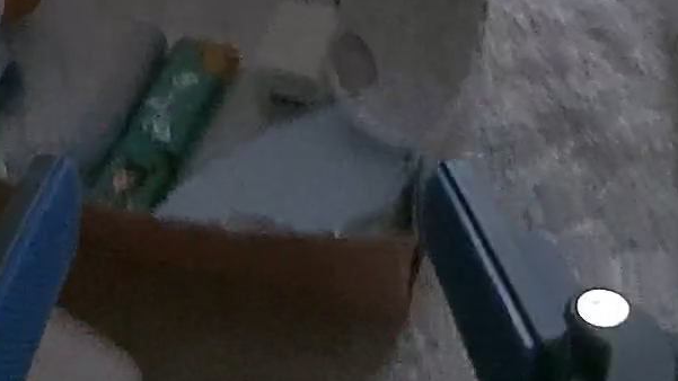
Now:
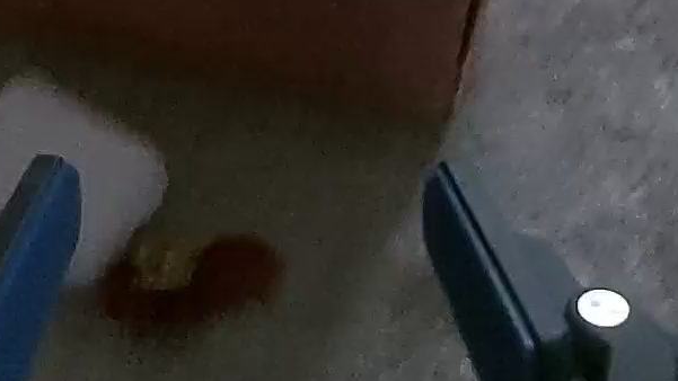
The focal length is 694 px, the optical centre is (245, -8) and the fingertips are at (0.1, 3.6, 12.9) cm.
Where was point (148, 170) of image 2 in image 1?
[124, 376]
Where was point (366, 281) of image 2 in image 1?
out of view
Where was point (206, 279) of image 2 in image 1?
out of view
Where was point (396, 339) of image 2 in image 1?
out of view
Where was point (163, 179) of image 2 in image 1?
out of view
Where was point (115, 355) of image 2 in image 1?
out of view
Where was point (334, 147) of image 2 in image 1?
[296, 350]
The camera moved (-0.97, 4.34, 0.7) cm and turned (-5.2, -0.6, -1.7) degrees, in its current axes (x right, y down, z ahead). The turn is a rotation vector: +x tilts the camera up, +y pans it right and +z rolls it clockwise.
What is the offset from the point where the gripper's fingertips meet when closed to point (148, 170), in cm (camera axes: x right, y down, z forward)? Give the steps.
In image 1: (124, 376)
Lens distortion: too large to triangulate
Estimated depth ≈ 16.1 cm
Right of the camera ≈ -2.3 cm
Down from the camera ≈ 4.3 cm
From the fingertips = (right, down, depth) - fingertips = (-2.3, 4.3, 16.1) - (0.1, 3.6, 12.9) = (-2.4, 0.7, 3.2) cm
Between the fingers? no
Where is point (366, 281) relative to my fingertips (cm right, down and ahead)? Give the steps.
In image 1: out of view, so can't triangulate
Estimated depth ≈ 15.3 cm
Right of the camera ≈ 2.9 cm
Down from the camera ≈ 6.9 cm
From the fingertips = (right, down, depth) - fingertips = (2.9, 6.9, 15.3) - (0.1, 3.6, 12.9) = (2.8, 3.3, 2.4) cm
Between the fingers? no
